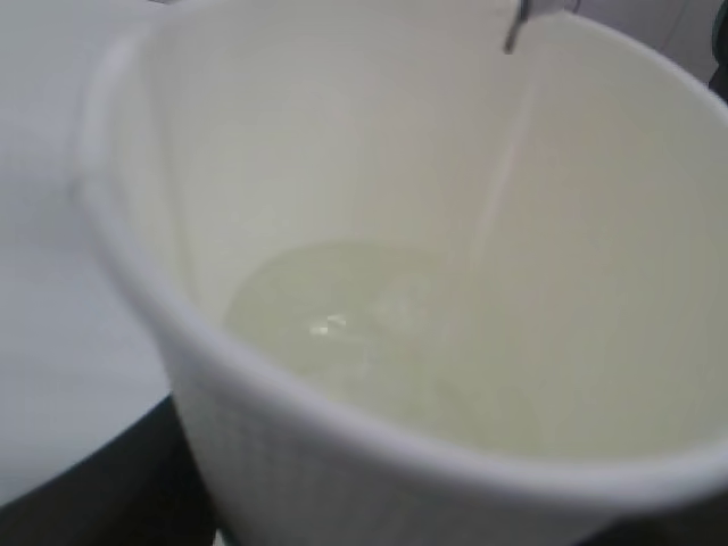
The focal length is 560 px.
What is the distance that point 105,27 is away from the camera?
47.3cm

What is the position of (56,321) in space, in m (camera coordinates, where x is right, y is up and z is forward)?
(-0.137, -0.030, 0.251)

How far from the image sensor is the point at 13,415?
0.215 m

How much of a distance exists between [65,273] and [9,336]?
0.135 ft

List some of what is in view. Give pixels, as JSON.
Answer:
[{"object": "pale pool", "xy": [342, 320]}, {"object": "cup", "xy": [342, 479]}]

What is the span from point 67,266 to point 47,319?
0.034 m

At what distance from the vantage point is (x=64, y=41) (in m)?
0.442

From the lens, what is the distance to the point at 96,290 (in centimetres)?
26.8

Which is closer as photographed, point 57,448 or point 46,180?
point 57,448

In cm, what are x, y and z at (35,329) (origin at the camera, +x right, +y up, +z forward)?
(-14.3, -3.2, 24.6)

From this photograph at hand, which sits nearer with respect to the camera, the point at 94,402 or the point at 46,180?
the point at 94,402

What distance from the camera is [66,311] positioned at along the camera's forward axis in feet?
0.840

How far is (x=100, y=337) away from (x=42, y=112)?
0.650 feet

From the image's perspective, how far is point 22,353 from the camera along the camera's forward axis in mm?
236

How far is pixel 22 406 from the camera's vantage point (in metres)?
0.219

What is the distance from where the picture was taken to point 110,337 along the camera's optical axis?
0.250 metres

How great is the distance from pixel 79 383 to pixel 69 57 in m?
0.300
